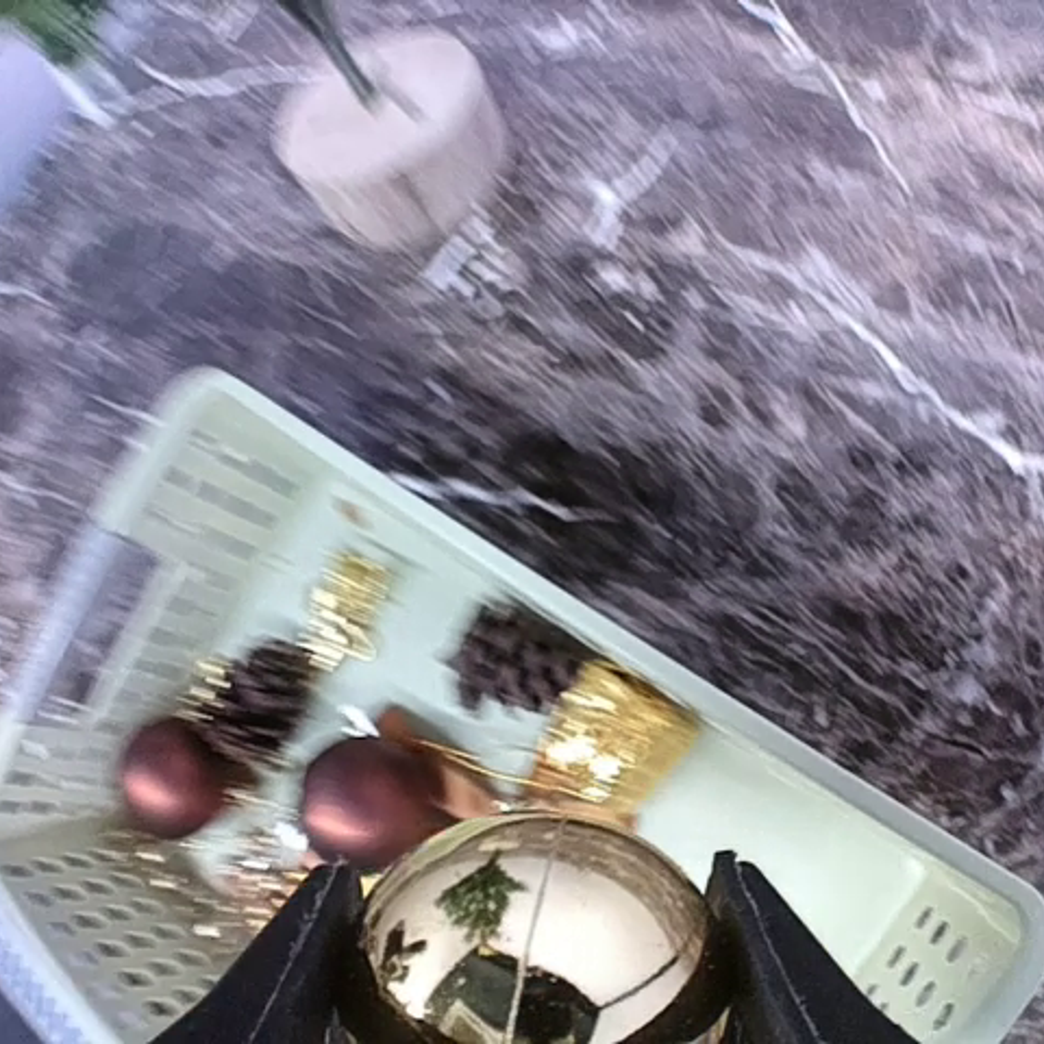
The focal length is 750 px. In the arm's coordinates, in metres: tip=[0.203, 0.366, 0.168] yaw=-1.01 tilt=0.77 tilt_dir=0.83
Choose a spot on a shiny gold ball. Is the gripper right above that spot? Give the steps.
Shiny gold ball: pixel (533, 925)
Spot straight below the gripper: (533, 901)
Offset right in the picture ≈ 0.007 m
Offset up in the picture ≈ 0.003 m
Picture right, in the arm's axes = (cos(yaw), sin(yaw)) = (cos(-1.01), sin(-1.01)) = (0.532, -0.847)
Picture up, in the arm's axes = (-sin(yaw), cos(yaw)) = (0.847, 0.532)
Move = offset right · picture right + offset up · picture up = 0.007 · (0.532, -0.847) + 0.003 · (0.847, 0.532) = (0.006, -0.004) m
Target = tip + move = (0.203, 0.366) + (0.006, -0.004) = (0.209, 0.362) m
Distance to move = √(0.006² + (-0.004)²) = 0.007 m
Lined up (within 0.02 m)? 0.007 < 0.02, so yes
